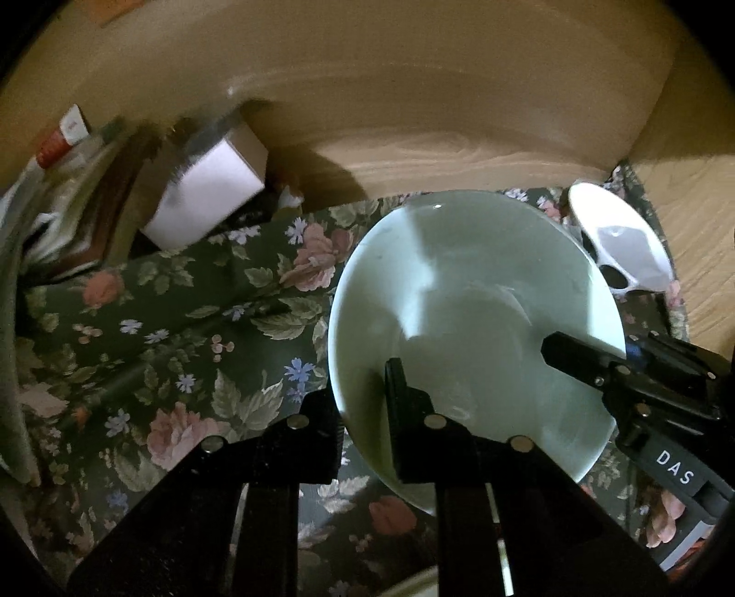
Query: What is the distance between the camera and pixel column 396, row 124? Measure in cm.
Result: Somewhere near 18.2 cm.
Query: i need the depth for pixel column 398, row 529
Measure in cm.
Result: Close to 11.6 cm.
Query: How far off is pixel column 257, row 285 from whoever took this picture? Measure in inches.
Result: Its depth is about 6.1 in.
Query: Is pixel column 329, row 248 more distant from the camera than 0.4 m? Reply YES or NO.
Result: NO
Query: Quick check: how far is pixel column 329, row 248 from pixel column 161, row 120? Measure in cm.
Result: Best guess: 15.3 cm.
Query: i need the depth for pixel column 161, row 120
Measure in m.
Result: The depth is 0.121 m.
